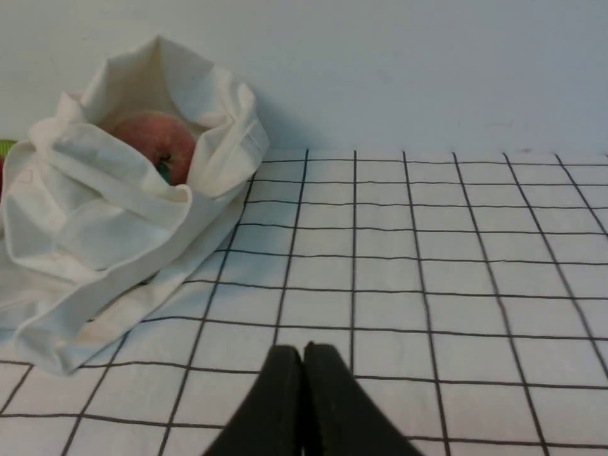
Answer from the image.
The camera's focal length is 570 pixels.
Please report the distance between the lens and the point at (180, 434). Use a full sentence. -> Along the camera's viewing axis, the point at (180, 434) is 29.9 centimetres out.
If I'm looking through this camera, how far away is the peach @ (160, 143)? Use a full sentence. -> The estimated depth of the peach @ (160, 143) from the camera is 46.5 centimetres.
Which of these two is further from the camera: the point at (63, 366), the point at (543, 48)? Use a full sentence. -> From the camera's viewpoint, the farther of the point at (63, 366) and the point at (543, 48) is the point at (543, 48).
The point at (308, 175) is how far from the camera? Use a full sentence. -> The scene depth at the point at (308, 175) is 54.3 centimetres.
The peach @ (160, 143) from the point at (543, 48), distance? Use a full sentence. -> The real-world distance between the peach @ (160, 143) and the point at (543, 48) is approximately 34.0 centimetres.
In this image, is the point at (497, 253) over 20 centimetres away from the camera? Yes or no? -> Yes.
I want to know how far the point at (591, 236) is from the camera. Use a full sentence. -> The picture puts the point at (591, 236) at a depth of 44.6 centimetres.
